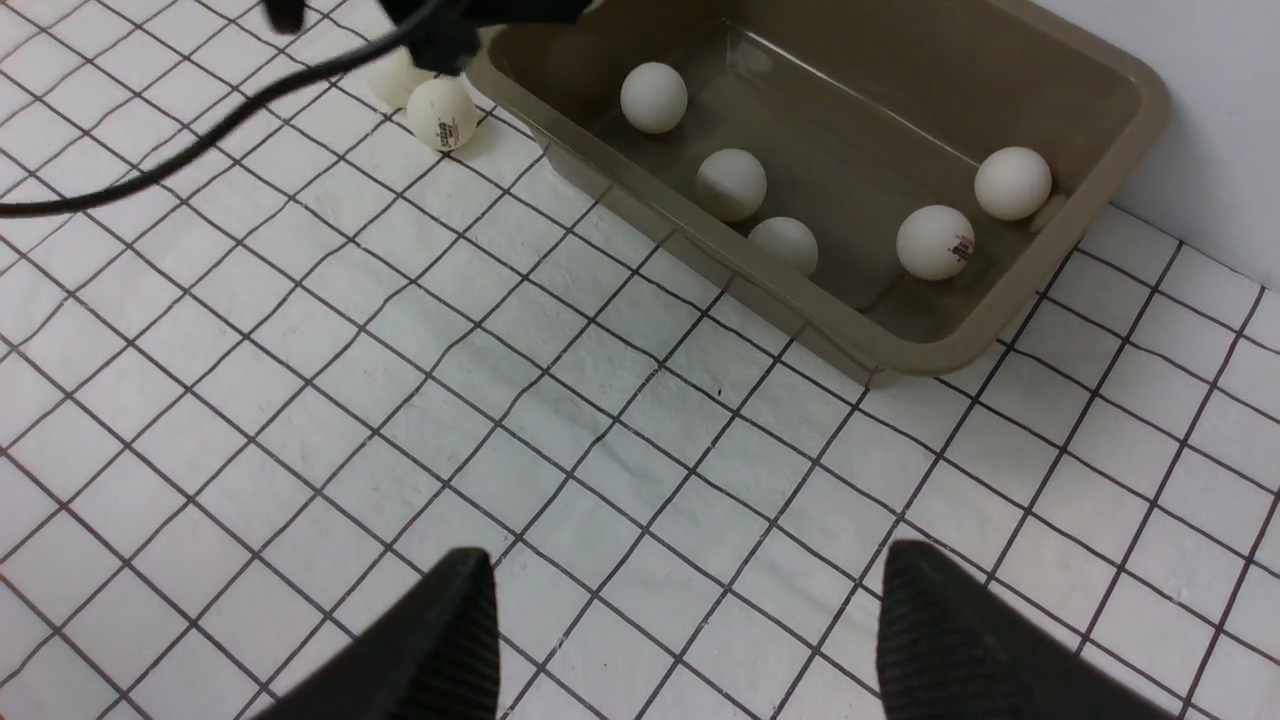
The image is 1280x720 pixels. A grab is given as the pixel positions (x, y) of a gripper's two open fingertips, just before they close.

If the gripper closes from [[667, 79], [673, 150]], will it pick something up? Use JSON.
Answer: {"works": true}

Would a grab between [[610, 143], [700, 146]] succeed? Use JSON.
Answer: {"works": false, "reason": "slips"}

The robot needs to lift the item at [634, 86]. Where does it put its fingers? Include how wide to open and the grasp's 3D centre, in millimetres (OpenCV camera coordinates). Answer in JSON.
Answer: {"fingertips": [[613, 108], [696, 114]], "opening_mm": 51, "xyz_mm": [-3, -161, 551]}

